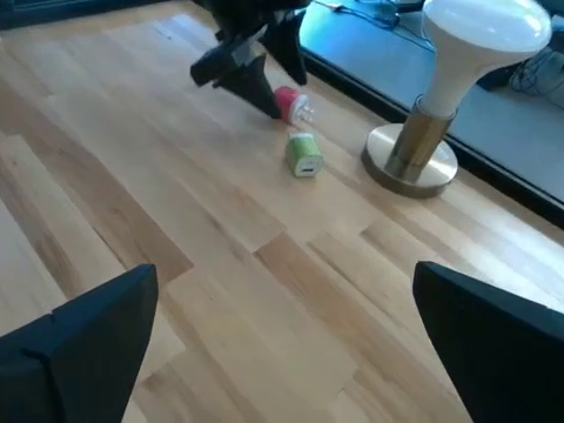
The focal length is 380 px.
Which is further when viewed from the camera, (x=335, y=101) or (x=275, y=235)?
(x=335, y=101)

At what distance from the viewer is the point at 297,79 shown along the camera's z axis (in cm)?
46.5

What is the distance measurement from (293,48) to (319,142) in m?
0.114

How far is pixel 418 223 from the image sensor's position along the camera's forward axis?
1.251ft

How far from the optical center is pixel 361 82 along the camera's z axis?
521mm

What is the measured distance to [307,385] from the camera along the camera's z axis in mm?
255

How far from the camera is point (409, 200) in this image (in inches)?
15.82

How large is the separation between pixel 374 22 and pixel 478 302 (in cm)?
366.5

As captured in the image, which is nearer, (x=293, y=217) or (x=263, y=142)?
(x=293, y=217)

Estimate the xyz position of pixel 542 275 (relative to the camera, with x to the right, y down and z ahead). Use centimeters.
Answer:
(24.1, 5.9, 36.6)

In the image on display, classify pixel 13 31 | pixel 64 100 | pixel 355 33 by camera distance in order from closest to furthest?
pixel 64 100 → pixel 13 31 → pixel 355 33

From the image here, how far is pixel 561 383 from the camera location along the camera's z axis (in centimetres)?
6.6

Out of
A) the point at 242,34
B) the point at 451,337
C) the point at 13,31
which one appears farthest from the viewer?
the point at 13,31

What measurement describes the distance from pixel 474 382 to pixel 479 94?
3.021m

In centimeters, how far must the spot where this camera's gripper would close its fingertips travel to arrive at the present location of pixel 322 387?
17.9

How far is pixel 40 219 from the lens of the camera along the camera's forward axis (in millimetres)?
301

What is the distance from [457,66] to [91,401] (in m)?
0.340

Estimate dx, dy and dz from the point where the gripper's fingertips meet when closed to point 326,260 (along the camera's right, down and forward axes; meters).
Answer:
(0.034, 0.023, 0.219)

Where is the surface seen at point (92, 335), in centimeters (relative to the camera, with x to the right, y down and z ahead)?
(-3.5, 2.3, 6.9)

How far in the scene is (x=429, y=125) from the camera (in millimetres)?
372

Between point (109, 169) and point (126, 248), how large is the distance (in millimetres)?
96

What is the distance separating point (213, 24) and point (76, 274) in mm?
480

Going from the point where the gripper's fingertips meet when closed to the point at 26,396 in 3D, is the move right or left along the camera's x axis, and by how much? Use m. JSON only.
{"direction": "left", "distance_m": 0.040}

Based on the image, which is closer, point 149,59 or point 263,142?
point 263,142

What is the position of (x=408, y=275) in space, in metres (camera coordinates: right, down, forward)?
(0.108, 0.055, 0.336)

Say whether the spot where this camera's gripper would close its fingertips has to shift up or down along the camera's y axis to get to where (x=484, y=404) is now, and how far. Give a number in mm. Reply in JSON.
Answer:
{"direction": "down", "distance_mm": 23}

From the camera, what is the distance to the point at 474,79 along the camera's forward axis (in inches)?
12.92
